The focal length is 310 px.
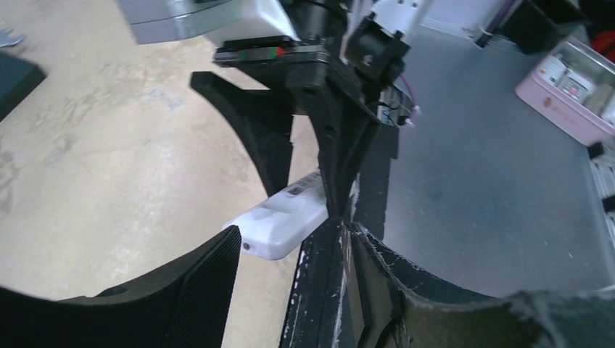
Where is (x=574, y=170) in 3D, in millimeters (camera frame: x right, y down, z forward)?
(491, -13, 578)

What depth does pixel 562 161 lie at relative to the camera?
581mm

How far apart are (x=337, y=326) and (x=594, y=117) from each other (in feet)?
1.974

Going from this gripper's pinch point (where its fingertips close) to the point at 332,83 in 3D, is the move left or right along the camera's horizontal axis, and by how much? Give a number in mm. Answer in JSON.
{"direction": "right", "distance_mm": 19}

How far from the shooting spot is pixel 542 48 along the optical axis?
70.4cm

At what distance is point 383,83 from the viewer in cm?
45.4

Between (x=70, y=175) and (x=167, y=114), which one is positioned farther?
(x=167, y=114)

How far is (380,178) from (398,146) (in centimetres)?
7.5

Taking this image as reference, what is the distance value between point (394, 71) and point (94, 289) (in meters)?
0.473

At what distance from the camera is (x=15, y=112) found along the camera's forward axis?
440 millimetres

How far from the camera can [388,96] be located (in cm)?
54.1

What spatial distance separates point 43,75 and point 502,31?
35.40 inches

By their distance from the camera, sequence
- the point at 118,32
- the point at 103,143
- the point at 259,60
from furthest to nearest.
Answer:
the point at 118,32 > the point at 103,143 > the point at 259,60

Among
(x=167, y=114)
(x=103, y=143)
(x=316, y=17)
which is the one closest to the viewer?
(x=316, y=17)

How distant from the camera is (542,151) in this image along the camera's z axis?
1.914 feet

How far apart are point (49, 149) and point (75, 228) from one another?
4.98 inches

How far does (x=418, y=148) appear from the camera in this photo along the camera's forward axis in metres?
0.532

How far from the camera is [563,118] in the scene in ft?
1.976

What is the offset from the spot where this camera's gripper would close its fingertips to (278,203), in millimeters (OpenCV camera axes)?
(-15, -6, 67)

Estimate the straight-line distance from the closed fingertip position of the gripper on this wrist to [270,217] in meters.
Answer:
0.053

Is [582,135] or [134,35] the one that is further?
[582,135]

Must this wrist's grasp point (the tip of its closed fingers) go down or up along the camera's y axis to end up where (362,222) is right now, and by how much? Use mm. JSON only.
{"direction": "down", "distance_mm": 42}

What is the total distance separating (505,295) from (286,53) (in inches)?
18.40

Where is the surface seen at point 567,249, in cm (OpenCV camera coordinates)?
(41.2, 11.8, 49.7)

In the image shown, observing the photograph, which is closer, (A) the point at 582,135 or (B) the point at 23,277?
(B) the point at 23,277

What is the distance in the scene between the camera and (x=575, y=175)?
0.573 metres

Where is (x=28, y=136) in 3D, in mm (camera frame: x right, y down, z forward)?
(-394, -56, 427)
